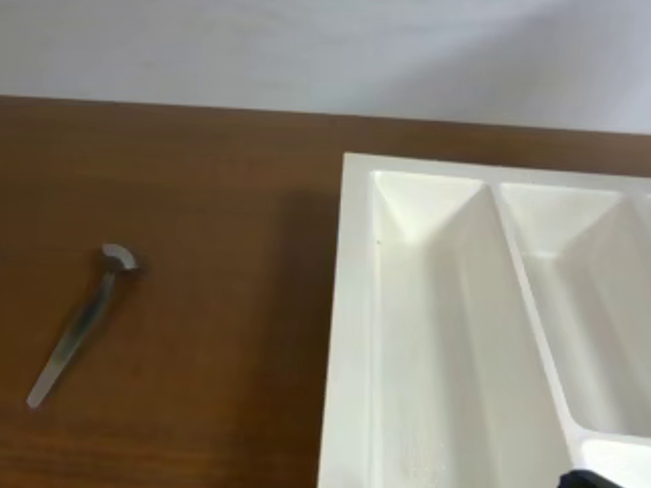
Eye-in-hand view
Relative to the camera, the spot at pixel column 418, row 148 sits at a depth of 56.8 centimeters.
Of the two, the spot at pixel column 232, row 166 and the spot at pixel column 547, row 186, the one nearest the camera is the spot at pixel column 547, row 186.
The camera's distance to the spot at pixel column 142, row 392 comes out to 31.5 centimeters.
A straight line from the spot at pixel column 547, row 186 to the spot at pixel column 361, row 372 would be 21.1 centimeters long.
